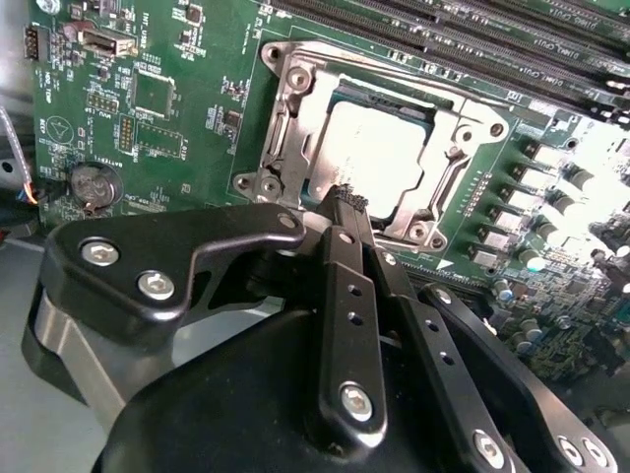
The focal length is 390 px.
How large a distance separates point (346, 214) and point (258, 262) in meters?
0.05

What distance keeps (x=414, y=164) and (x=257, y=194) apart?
0.228ft

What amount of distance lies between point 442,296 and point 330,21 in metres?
0.10

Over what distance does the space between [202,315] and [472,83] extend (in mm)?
129

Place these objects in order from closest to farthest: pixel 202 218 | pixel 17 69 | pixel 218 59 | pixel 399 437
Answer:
pixel 399 437, pixel 202 218, pixel 218 59, pixel 17 69

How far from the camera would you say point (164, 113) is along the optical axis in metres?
0.17

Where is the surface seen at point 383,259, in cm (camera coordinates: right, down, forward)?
(2.2, 0.8, 12.4)

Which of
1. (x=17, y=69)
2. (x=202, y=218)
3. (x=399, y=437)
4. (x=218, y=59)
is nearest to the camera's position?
(x=399, y=437)

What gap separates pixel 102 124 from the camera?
17.0cm

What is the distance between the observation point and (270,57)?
5.96 inches

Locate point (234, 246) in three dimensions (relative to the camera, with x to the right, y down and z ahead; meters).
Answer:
(-0.019, 0.003, 0.094)

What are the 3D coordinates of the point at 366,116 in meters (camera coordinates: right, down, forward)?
(0.020, -0.046, 0.152)

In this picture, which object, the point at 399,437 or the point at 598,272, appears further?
the point at 598,272

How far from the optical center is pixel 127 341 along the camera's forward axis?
0.07 m

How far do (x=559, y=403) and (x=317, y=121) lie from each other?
12.0 centimetres

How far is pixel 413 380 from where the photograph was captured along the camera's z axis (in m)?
0.08

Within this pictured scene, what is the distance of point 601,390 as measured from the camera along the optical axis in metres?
0.20

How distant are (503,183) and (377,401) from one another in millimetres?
136

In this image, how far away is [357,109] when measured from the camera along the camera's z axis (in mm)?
151

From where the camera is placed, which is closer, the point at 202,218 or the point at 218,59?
the point at 202,218

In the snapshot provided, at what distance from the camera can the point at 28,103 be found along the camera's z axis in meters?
0.18

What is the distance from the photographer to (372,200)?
168mm

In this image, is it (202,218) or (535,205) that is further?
(535,205)
